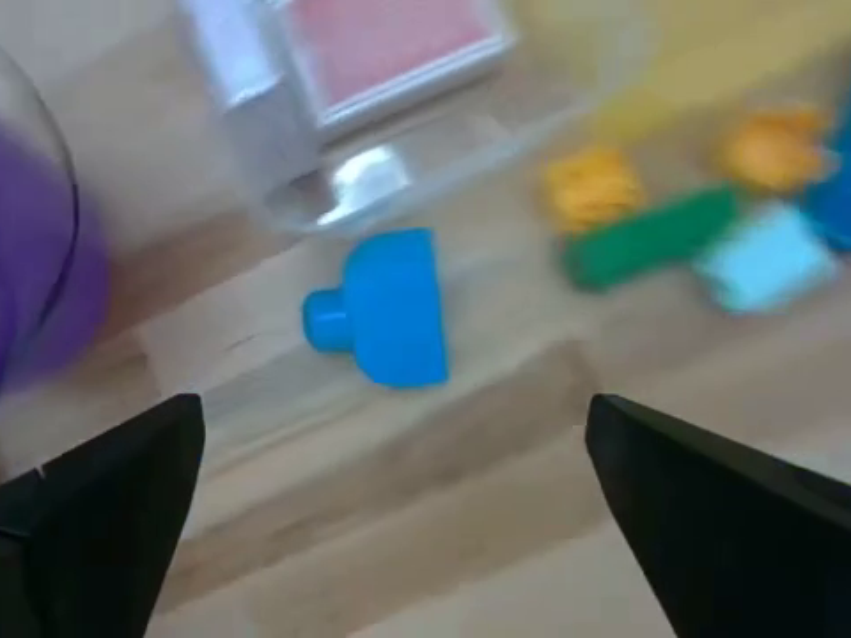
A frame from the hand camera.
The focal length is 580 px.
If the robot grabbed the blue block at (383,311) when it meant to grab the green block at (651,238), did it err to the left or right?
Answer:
left
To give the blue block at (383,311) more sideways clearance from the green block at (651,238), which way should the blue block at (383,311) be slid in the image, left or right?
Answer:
left
